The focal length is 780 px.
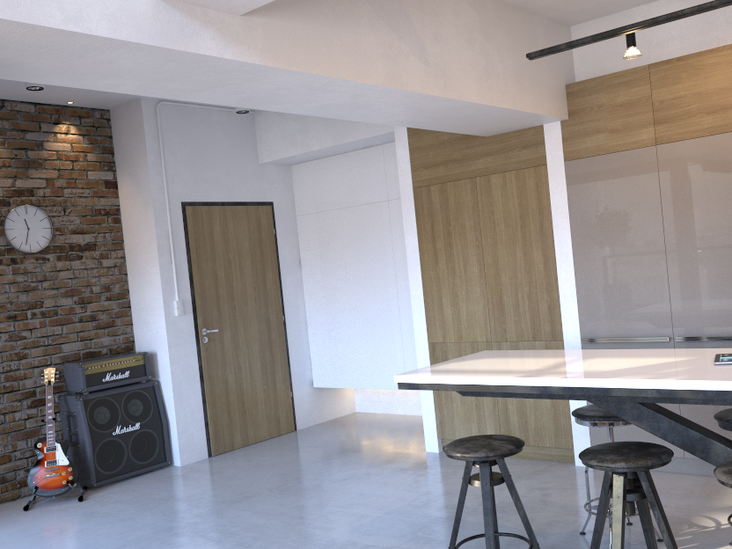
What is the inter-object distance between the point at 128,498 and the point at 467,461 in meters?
3.08

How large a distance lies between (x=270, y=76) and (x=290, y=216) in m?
4.18

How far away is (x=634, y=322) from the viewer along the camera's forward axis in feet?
15.6

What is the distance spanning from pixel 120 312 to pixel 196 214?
103 centimetres

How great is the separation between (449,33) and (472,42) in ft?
0.69

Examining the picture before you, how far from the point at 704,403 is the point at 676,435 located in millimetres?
194

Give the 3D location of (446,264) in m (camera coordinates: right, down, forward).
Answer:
(0.59, -0.07, 5.66)

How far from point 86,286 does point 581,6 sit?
4239 mm

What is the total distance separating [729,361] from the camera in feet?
10.1

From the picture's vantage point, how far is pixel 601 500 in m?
3.05

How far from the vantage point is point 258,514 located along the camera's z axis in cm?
479

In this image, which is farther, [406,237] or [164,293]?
[164,293]

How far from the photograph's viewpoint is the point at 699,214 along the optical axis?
4.45m

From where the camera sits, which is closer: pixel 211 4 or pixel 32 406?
pixel 211 4

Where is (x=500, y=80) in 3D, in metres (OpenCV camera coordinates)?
(0.75, -1.08, 4.35)

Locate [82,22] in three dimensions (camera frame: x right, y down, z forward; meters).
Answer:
(-0.88, -0.78, 2.47)

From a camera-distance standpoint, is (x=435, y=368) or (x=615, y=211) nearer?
(x=435, y=368)

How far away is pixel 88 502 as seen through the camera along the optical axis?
549 cm

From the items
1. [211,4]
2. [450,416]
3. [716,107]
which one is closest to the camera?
[211,4]

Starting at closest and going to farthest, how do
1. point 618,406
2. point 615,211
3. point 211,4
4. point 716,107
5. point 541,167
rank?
point 211,4, point 618,406, point 716,107, point 615,211, point 541,167

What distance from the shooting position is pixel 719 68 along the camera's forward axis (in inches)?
170

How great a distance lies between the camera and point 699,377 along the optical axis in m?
2.85

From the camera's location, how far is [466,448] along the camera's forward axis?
330 cm
